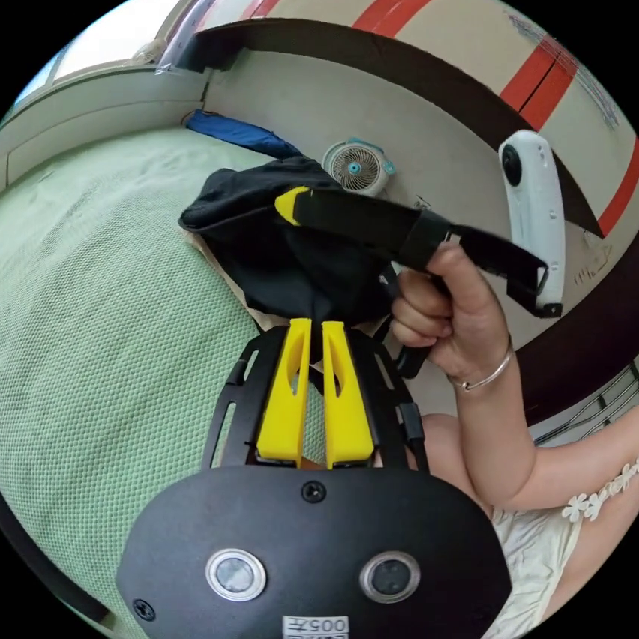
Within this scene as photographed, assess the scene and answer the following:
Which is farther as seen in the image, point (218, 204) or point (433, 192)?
point (433, 192)

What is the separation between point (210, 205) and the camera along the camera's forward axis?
361 millimetres

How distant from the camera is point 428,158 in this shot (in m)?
0.957

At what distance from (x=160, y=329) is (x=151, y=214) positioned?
374mm

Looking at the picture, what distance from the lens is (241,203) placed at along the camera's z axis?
0.339 m

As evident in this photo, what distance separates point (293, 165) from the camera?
1.541 ft

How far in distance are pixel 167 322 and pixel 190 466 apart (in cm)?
25.7

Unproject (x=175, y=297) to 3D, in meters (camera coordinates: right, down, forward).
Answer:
(-0.289, -0.048, 0.367)

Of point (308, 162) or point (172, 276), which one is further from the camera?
point (308, 162)

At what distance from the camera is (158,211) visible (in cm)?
44.9

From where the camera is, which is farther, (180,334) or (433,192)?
(433,192)

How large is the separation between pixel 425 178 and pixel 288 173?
41.24 inches

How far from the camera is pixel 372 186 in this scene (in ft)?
3.401

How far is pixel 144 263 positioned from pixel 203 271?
0.470 feet

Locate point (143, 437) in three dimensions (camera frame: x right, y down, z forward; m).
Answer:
(-0.279, 0.180, 0.229)

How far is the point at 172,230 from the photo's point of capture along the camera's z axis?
441 mm

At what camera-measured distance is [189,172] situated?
589 mm

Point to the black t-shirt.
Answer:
[284,252]
